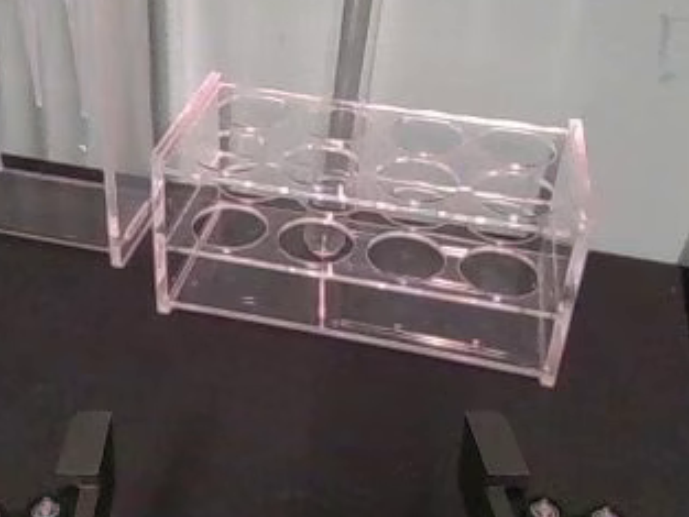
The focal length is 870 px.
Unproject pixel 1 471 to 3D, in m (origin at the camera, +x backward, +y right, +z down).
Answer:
(-0.275, -0.110, 0.068)

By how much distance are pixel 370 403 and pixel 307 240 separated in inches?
3.26

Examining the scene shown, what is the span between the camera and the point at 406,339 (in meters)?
0.34

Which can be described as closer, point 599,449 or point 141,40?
point 599,449

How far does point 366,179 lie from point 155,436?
0.14 meters

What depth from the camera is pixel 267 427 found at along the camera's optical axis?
0.992 feet

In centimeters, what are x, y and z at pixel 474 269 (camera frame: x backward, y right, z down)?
(-36.2, 5.2, 0.4)

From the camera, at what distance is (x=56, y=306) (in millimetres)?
339

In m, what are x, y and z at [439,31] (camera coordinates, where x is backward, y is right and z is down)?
(-0.356, 0.039, -0.094)

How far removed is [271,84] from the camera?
38.3 centimetres

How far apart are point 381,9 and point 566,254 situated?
0.12 metres

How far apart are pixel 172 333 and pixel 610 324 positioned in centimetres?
17.4

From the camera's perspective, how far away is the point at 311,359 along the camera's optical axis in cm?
33.1

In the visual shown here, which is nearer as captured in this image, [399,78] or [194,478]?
[194,478]

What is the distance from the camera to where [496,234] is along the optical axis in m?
0.38

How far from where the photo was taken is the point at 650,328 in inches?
14.30

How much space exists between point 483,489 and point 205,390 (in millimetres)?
173

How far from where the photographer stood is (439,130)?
368mm

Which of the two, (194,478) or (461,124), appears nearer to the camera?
(194,478)

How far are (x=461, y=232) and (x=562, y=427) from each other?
9.6cm

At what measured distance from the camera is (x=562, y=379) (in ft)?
1.10
